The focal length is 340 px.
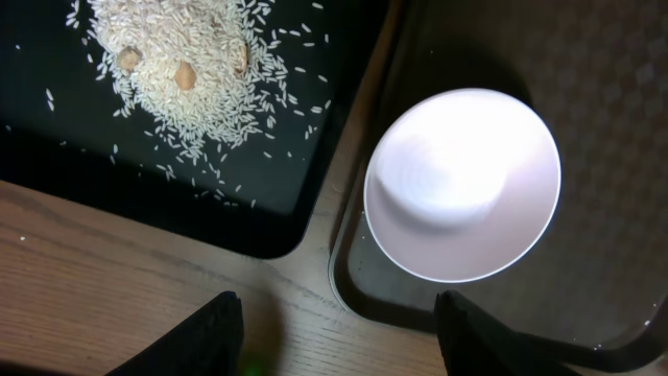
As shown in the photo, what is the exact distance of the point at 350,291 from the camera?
268mm

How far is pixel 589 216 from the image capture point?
0.26 m

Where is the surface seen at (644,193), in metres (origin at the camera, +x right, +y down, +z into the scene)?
(0.237, 0.004, 0.258)

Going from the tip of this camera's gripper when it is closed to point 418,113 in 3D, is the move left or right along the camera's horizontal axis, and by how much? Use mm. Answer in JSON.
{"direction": "right", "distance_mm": 48}

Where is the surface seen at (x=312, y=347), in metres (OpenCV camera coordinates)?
(-0.021, 0.134, 0.287)

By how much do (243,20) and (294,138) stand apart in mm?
81

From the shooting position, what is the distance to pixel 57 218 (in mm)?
245

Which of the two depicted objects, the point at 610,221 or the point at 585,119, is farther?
the point at 610,221

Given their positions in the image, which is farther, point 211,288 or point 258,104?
point 211,288

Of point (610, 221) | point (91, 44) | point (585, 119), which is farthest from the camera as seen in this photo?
point (610, 221)

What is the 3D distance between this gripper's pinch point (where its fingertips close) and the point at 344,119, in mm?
157

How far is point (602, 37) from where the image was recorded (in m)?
0.23

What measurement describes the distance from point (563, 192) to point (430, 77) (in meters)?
0.14

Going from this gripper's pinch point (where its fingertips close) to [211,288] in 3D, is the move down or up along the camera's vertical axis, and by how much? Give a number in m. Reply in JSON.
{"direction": "down", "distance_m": 0.045}

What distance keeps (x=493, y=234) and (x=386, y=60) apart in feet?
0.46

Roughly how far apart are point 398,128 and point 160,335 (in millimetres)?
251

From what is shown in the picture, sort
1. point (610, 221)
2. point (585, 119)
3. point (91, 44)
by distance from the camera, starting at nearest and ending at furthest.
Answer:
point (91, 44), point (585, 119), point (610, 221)

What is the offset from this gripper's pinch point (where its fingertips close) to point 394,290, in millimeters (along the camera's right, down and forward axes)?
(47, 48, 176)

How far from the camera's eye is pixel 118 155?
232 millimetres

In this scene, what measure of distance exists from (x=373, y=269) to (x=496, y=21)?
0.20m

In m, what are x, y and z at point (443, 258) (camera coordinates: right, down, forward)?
(0.073, 0.048, 0.232)

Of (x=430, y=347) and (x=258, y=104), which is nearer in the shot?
(x=258, y=104)

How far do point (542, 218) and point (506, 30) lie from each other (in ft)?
0.41

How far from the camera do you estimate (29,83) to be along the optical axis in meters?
0.22

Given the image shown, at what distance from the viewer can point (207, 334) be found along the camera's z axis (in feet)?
0.24

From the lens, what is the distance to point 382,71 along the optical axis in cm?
22.7

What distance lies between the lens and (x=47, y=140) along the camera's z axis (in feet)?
0.75
